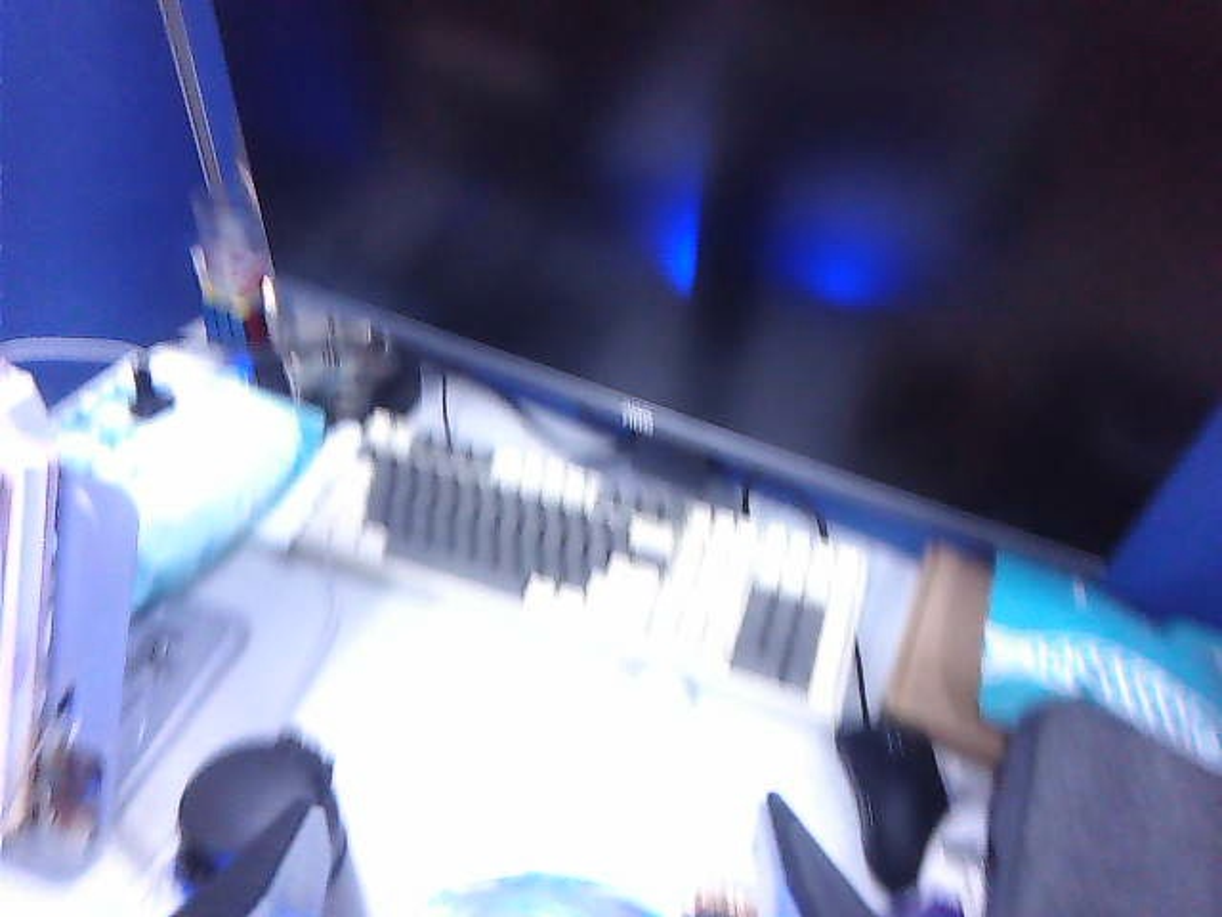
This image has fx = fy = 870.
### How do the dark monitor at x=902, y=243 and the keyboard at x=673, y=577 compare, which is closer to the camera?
Closer: the dark monitor

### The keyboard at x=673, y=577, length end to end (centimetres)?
Best guess, 43.1 cm.

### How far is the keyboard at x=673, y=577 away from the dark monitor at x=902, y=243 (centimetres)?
Approximately 32.1 cm.

